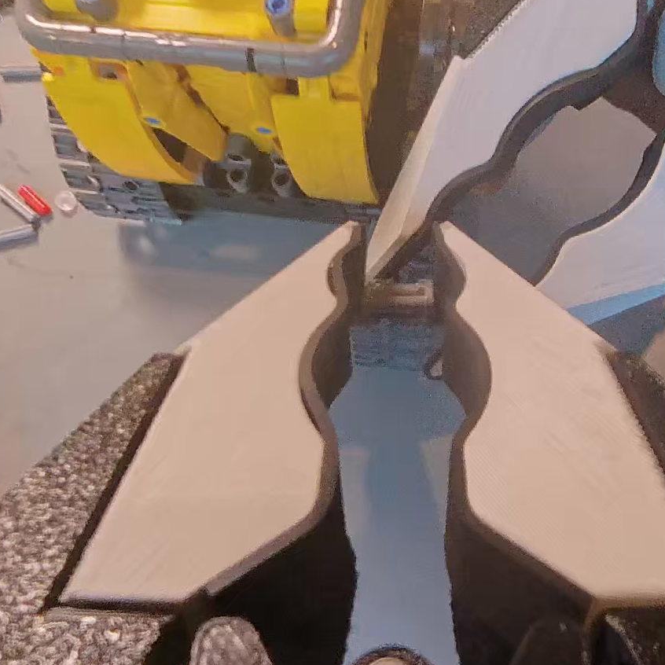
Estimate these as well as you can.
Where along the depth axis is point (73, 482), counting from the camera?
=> 8.1 cm.
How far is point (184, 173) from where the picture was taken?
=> 21.6 cm.
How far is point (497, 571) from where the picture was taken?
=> 7.0 cm.
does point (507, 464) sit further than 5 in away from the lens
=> No.
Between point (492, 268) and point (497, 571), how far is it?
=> 5.9 cm.
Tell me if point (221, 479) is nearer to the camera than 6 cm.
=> No.
